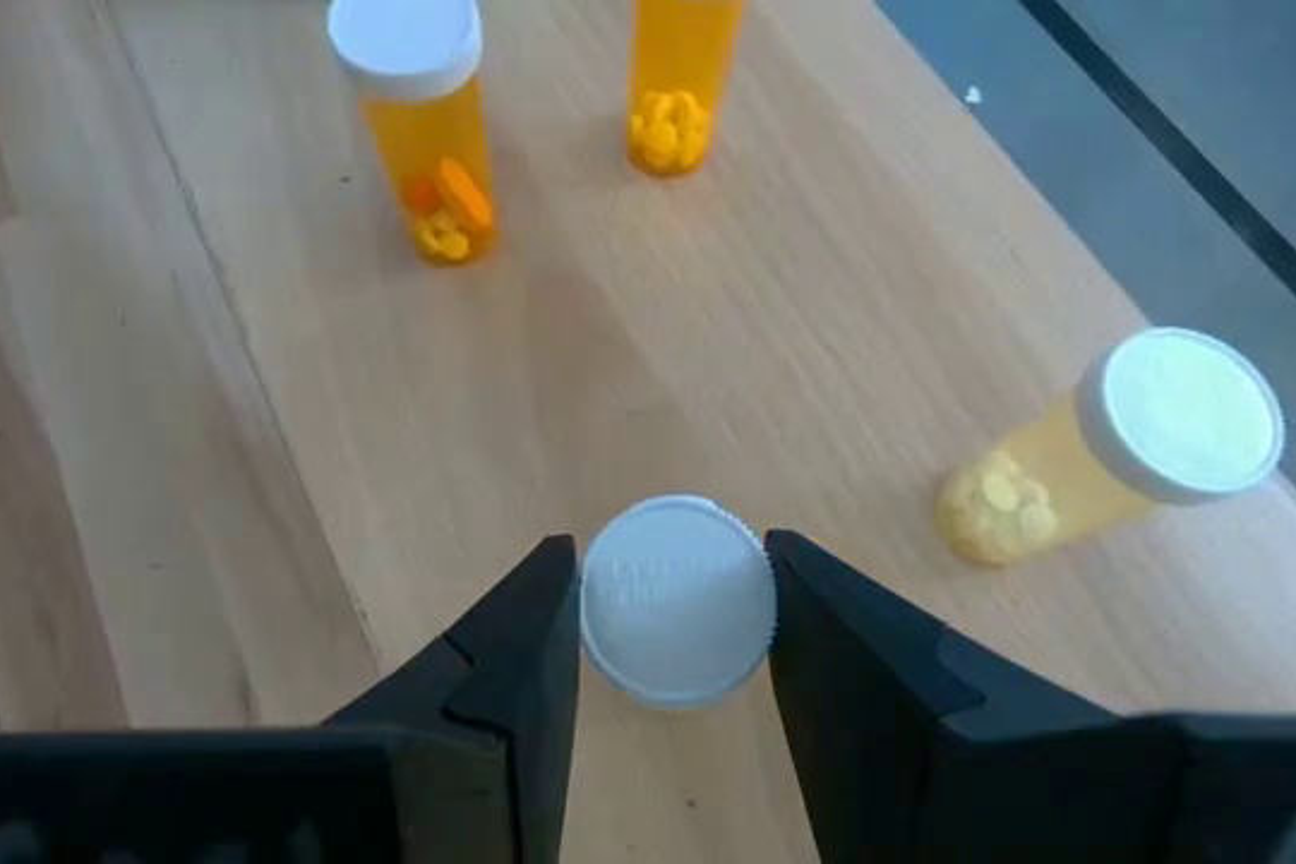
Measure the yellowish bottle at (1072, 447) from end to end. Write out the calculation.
Actual size ~ 6.1 cm
Edges: (945, 487), (1268, 388)
Size in the image = sqrt((1268 - 945)**2 + (487 - 388)**2) = 338 px
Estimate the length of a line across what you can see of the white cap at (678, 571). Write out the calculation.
Actual size ~ 2.6 cm
Edges: (678, 495), (678, 706)
Size in the image = 706 - 495 = 211 px
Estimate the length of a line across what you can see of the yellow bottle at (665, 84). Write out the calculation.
Actual size ~ 2.1 cm
Edges: (632, 82), (723, 90)
Size in the image = sqrt((723 - 632)**2 + (90 - 82)**2) = 91 px
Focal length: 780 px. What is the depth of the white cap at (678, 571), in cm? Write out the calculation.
Depth = focal length * actual size / size in the image = 780 * 2.6 / 211 = 9.6 cm
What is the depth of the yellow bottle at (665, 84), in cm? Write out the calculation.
Depth = focal length * actual size / size in the image = 780 * 2.1 / 91 = 18.0 cm
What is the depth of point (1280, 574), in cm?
16.8
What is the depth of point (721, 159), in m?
0.202
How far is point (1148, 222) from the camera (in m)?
1.412
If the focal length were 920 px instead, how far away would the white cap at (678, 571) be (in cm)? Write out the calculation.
Depth = focal length * actual size / size in the image = 920 * 2.6 / 211 = 11.3 cm
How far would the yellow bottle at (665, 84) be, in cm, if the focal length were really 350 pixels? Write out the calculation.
Depth = focal length * actual size / size in the image = 350 * 2.1 / 91 = 8.1 cm
